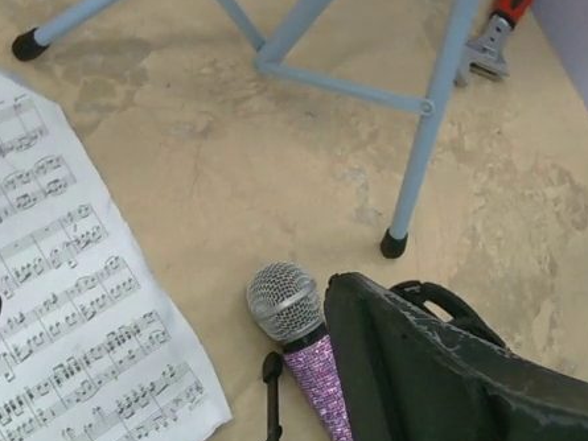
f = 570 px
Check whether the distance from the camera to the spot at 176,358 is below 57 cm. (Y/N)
Y
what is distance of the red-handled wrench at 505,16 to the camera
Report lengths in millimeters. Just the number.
662
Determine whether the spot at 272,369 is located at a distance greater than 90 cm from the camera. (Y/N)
N
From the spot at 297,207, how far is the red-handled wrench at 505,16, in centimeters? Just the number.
37.0
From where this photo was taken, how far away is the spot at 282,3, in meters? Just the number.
0.530
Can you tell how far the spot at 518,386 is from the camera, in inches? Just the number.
3.3
